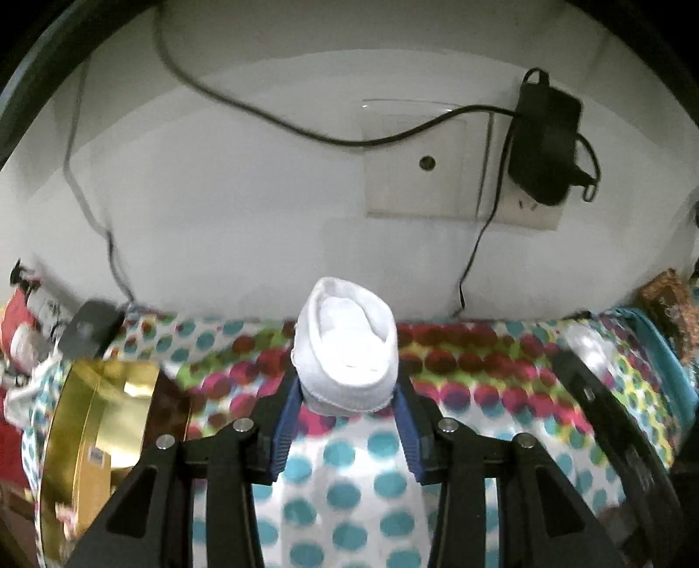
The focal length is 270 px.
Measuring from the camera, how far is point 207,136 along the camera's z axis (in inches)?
5.77

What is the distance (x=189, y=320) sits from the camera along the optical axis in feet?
0.923

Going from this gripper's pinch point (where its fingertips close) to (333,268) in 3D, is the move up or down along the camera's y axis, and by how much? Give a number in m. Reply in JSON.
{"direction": "up", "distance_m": 0.063}

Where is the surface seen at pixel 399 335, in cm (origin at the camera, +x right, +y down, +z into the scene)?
(5.3, 3.3, 25.4)

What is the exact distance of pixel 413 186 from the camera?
0.549ft

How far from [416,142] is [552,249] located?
166 mm

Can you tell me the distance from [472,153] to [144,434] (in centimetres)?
29.7

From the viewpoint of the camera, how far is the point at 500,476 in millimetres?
61

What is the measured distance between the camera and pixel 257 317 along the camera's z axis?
278 millimetres

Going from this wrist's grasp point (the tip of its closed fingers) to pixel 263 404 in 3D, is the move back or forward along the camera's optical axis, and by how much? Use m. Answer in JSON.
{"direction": "back", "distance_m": 0.042}

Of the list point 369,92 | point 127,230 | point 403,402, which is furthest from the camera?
point 127,230

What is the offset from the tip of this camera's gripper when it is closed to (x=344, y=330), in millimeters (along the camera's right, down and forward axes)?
(0, -23, -19)

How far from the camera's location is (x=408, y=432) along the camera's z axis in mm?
82

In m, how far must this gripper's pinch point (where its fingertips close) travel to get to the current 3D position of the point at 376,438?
0.093

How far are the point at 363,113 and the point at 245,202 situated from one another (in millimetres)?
110

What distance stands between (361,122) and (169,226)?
0.188 meters

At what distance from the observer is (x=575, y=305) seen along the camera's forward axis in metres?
0.239

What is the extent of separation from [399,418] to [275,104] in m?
0.188

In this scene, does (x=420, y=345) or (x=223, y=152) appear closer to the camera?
(x=223, y=152)

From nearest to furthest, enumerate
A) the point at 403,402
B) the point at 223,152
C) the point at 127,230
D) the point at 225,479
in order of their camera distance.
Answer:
the point at 225,479
the point at 403,402
the point at 223,152
the point at 127,230

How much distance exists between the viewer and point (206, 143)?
15.1cm

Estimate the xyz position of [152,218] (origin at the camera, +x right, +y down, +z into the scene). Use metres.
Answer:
(-0.179, -0.078, 0.194)

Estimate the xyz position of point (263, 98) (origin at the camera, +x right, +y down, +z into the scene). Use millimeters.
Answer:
(-52, -131, 130)

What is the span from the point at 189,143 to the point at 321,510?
28.3cm

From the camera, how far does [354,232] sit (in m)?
0.202

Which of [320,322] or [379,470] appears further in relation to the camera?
[379,470]

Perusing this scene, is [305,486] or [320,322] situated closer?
[320,322]
